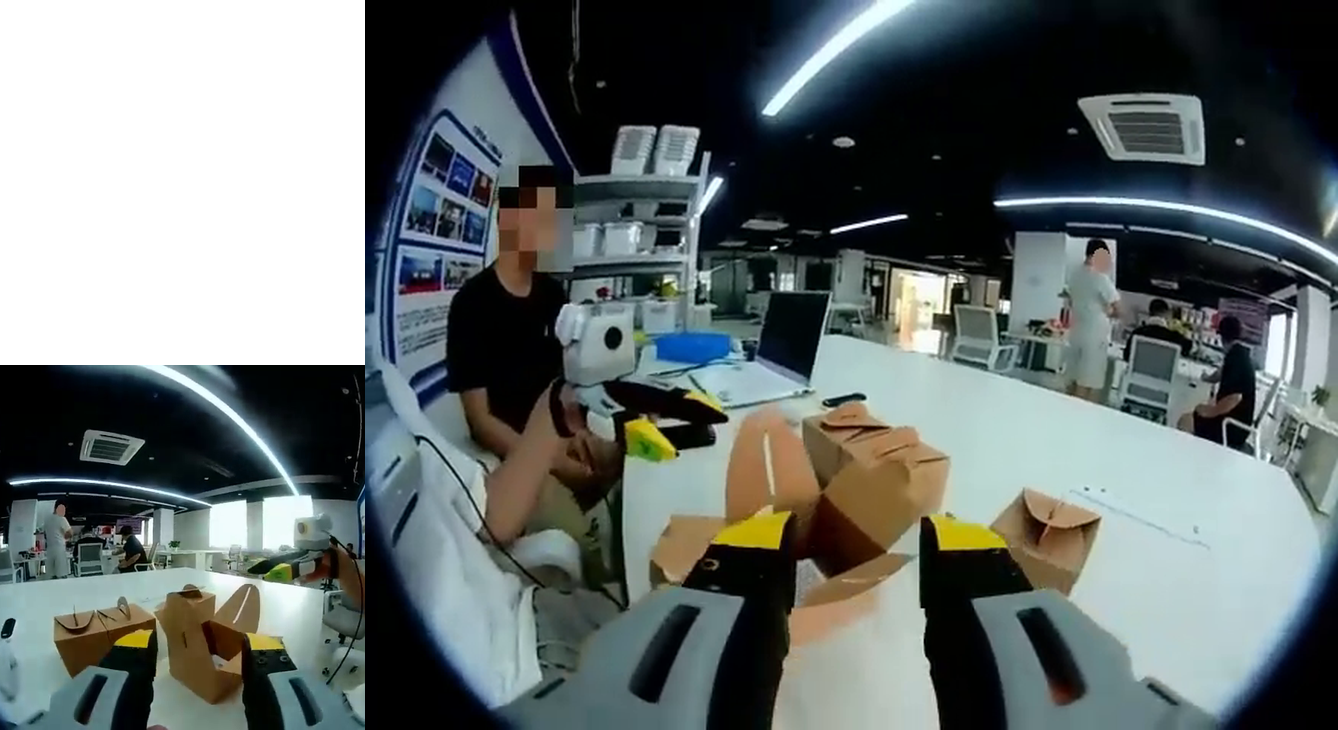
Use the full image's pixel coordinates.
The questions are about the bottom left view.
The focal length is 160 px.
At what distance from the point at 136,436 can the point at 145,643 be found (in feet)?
8.17

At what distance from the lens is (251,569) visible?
27.1 cm

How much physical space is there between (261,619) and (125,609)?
1.252 feet

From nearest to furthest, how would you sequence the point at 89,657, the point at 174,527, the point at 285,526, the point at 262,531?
the point at 89,657 → the point at 285,526 → the point at 262,531 → the point at 174,527

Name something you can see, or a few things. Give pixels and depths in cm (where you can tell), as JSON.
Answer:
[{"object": "open paper box", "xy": [203, 642], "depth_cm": 14.7}, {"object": "closed box", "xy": [99, 635], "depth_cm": 20.4}, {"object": "white table", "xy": [47, 597]}]

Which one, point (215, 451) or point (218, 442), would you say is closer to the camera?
point (218, 442)

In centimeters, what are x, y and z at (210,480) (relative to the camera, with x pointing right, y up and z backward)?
(70.2, 176.5, -394.3)

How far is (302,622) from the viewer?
34.2 cm

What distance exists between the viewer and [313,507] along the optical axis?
124.32 inches

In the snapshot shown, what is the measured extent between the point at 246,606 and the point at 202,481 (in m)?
4.17

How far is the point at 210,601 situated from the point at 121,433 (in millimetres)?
2305

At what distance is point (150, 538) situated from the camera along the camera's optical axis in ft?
19.77

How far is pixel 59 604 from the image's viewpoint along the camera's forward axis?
45.1 centimetres

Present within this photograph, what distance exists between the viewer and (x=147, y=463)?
9.618 feet

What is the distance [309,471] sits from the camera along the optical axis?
2.44 meters

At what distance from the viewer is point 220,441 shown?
2214 millimetres

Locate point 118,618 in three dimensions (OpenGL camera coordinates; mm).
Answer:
(-121, -128, -259)

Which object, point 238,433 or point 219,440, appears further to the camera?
point 219,440
